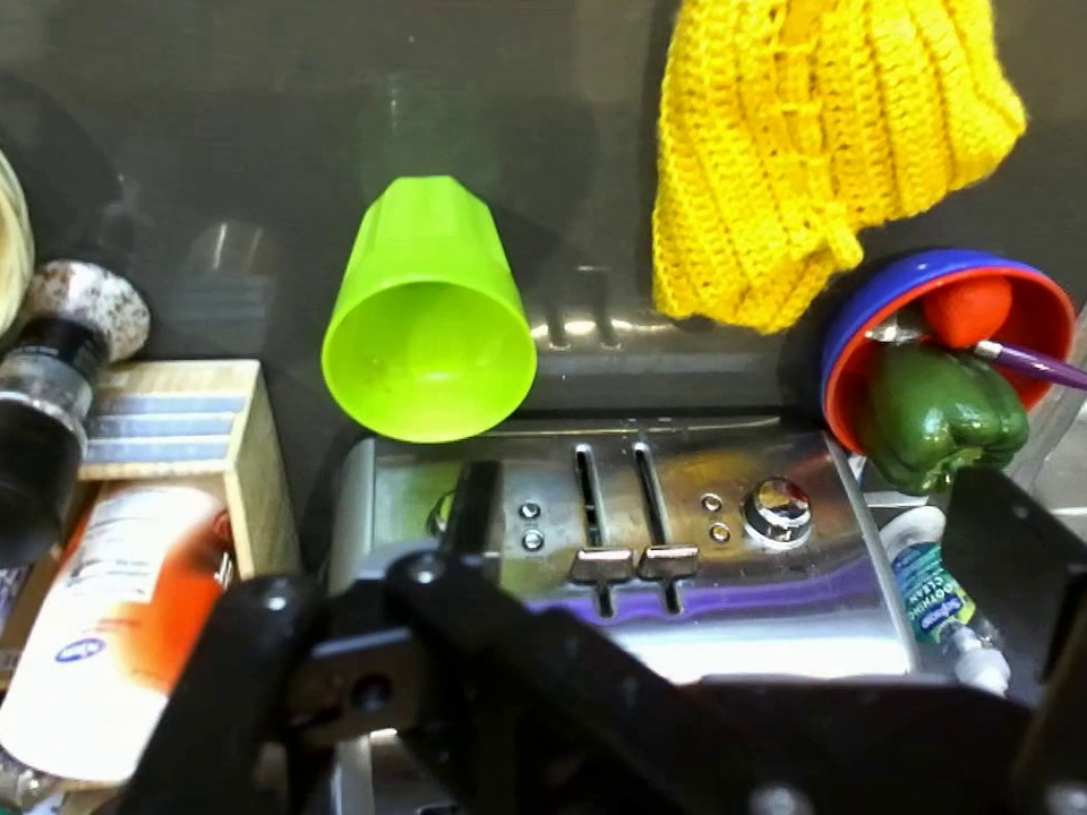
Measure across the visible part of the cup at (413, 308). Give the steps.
Physical size ~ 11.9 cm
Edge pixels: (380, 197), (452, 439)
Size in the image = sqrt((452 - 380)**2 + (439 - 197)**2) = 252 px
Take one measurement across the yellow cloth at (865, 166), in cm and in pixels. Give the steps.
Physical size ~ 16.3 cm
Edge pixels: (658, 166), (995, 166)
Size in the image = 995 - 658 = 337 px
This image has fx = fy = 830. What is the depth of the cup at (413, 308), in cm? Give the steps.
Depth = focal length * physical size / size in the image = 830 * 11.9 / 252 = 39.2 cm
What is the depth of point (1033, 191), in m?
0.457
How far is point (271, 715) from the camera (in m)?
0.089
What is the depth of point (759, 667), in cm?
40.1
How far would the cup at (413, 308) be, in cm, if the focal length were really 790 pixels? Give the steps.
Depth = focal length * physical size / size in the image = 790 * 11.9 / 252 = 37.3 cm
